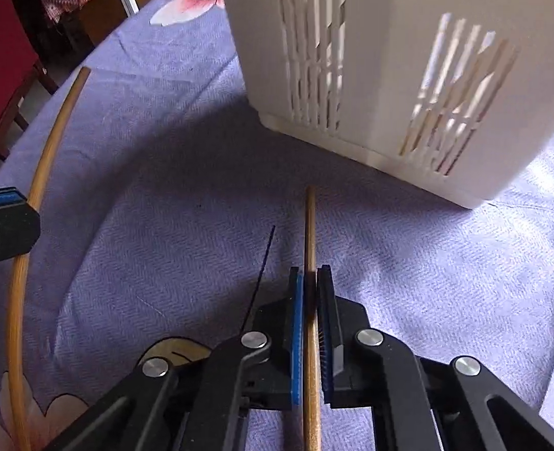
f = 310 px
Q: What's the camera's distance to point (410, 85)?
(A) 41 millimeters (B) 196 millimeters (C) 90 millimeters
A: C
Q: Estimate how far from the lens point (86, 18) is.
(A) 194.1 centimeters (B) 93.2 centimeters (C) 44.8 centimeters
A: B
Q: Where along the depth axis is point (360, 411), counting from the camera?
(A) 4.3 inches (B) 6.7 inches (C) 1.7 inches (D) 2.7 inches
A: A
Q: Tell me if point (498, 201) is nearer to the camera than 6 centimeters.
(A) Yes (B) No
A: B
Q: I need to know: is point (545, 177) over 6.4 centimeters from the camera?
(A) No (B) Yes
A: B
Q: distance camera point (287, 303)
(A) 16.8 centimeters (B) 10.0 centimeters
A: B
